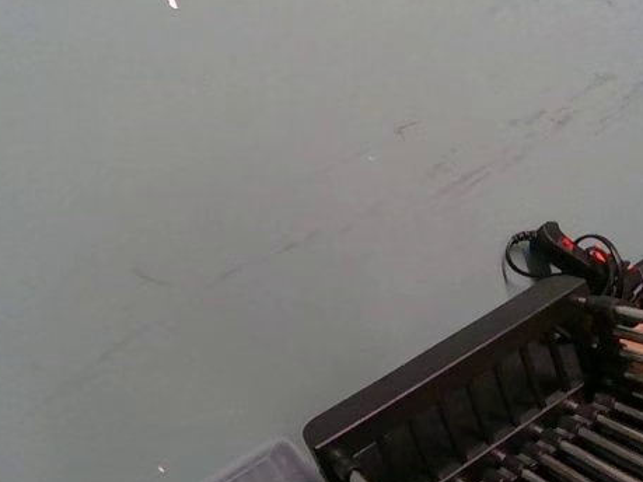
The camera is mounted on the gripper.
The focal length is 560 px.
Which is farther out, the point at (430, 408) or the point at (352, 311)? the point at (352, 311)
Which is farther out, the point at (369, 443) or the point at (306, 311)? the point at (306, 311)
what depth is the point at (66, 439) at ~15.9 inches
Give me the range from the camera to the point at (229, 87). ~15.1 inches
